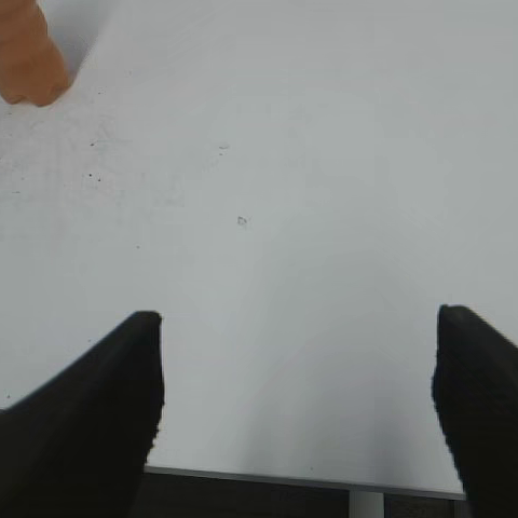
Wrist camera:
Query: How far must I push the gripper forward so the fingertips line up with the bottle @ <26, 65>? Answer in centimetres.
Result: 36.9 centimetres
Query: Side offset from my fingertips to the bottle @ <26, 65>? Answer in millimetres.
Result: left 222 millimetres
